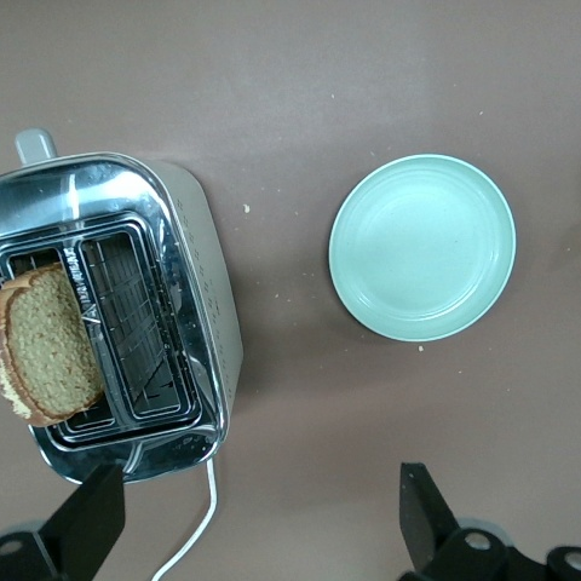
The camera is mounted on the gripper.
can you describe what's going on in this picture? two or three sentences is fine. a shiny metal and light-colored toaster sits on the left of a brownish-grey surface, with a slice of bread at one of its slots. a round mint green plate is over on the right, and there are some crumbs scattered about. two black gripper fingers show at the bottom edge.
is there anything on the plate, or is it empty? the plate is empty.
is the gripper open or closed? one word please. open
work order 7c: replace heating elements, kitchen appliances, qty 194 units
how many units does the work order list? 194 units
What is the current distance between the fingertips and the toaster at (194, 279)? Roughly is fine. 20 centimetres.
